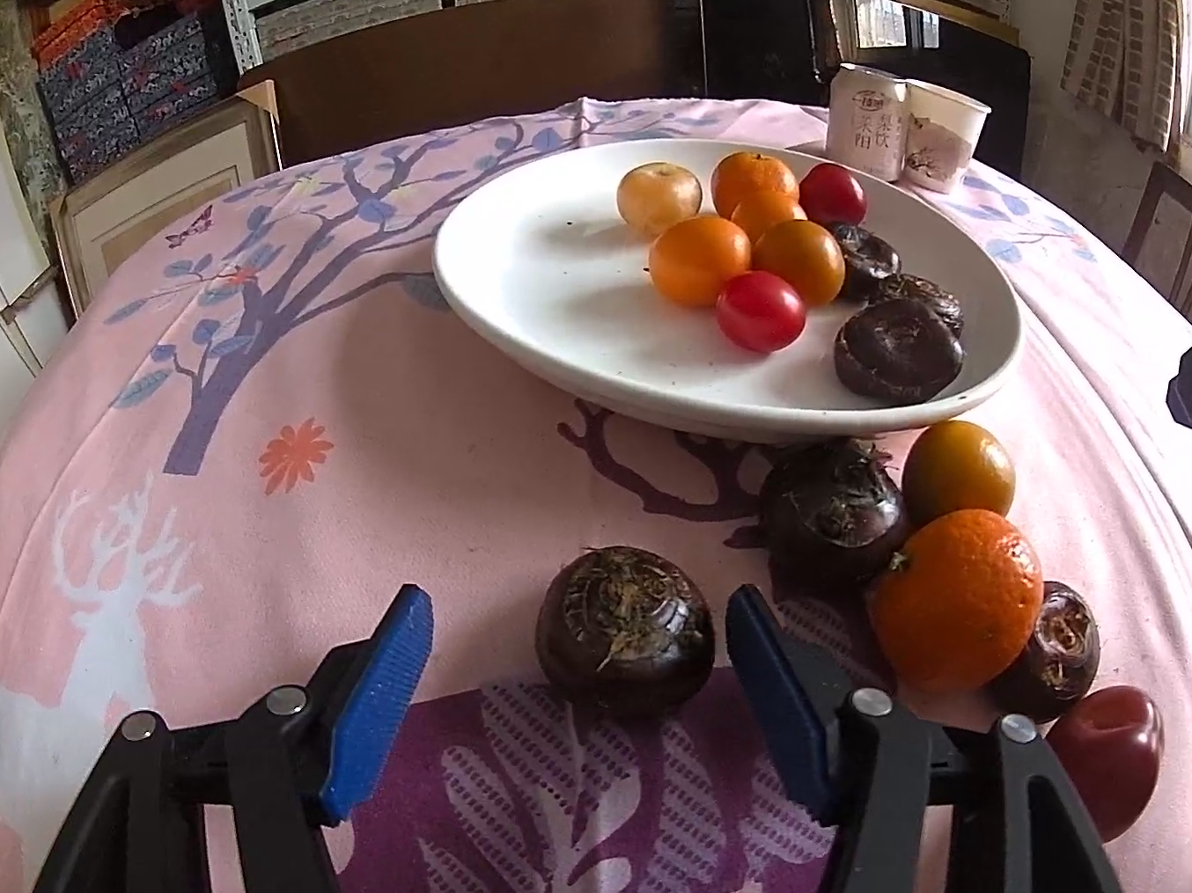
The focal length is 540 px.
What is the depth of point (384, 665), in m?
0.088
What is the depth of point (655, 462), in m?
0.166
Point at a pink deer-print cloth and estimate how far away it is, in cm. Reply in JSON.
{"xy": [268, 430], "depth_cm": 18.9}
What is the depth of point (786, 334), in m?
0.174
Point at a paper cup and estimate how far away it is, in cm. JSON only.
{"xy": [944, 120], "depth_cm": 27.5}
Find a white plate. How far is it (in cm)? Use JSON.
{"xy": [538, 263], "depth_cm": 23.8}
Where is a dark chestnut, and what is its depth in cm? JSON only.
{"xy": [626, 640], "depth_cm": 10.5}
